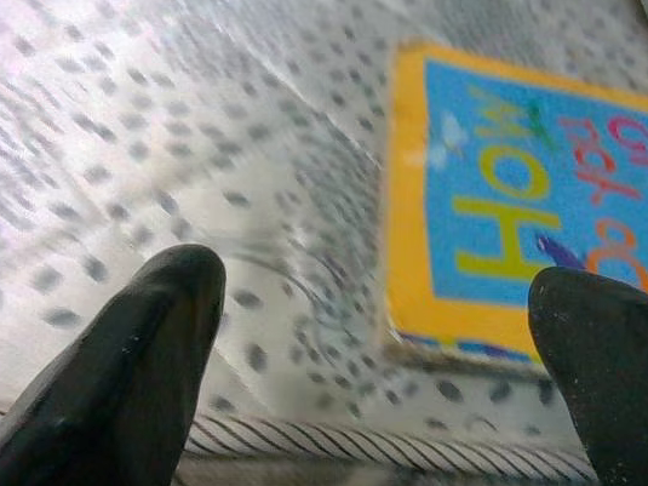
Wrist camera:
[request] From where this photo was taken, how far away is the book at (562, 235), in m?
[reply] 0.180 meters.
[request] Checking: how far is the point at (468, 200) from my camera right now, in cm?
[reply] 18.2 centimeters.
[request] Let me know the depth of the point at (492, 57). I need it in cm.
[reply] 24.0 centimeters.
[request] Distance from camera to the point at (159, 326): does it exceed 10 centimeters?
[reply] Nope.
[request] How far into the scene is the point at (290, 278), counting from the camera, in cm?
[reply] 15.5 centimeters.
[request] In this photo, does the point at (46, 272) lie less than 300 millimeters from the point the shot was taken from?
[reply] Yep.
